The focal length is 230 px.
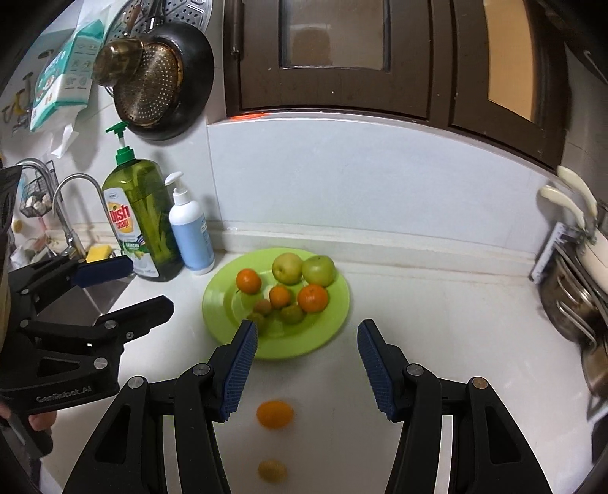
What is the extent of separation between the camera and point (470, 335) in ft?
0.957

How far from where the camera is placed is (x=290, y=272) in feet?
1.159

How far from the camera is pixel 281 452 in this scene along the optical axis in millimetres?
184

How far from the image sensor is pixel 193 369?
0.074 meters

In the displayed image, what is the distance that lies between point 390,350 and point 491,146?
0.443 metres

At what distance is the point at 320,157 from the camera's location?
1.106 feet

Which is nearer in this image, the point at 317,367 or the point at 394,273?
the point at 317,367

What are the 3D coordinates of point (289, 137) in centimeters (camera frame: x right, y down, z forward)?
(-2.7, -18.9, 32.2)

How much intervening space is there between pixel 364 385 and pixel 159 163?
19.88 inches

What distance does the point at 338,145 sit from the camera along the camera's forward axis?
0.321 m

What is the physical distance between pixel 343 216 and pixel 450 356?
0.935 ft

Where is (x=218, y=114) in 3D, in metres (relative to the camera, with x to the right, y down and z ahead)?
(-0.158, -0.261, 0.335)

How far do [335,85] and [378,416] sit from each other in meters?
0.486

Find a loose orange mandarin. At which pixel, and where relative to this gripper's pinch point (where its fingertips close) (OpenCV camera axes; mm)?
(274,414), offset (-34, 118, 69)

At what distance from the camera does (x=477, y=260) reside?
1.268 ft

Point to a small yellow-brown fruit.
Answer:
(272, 470)

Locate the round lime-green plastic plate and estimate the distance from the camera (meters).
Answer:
(331,327), 0.299 meters

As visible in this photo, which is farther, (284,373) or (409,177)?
(409,177)

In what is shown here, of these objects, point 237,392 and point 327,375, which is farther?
point 327,375

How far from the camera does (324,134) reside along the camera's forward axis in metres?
0.312
